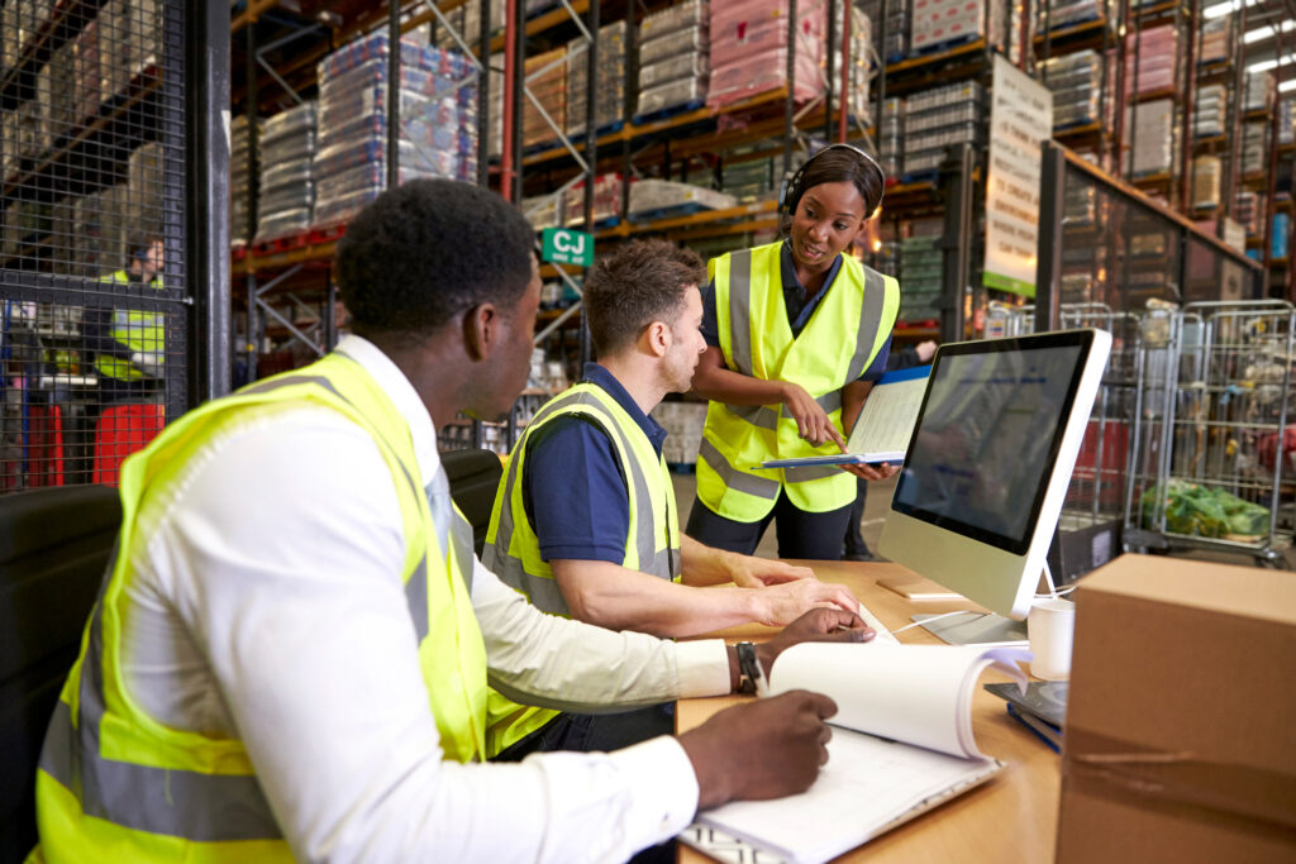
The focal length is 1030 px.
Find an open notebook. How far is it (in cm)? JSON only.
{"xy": [877, 423], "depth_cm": 179.7}
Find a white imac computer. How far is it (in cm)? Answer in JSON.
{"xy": [992, 472], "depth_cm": 129.7}
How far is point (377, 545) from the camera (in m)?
0.778
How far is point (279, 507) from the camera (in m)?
0.748
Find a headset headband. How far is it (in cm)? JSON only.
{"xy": [795, 182], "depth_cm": 201.9}
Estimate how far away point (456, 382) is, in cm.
96.1
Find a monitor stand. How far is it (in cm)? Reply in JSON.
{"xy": [981, 625], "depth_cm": 136.5}
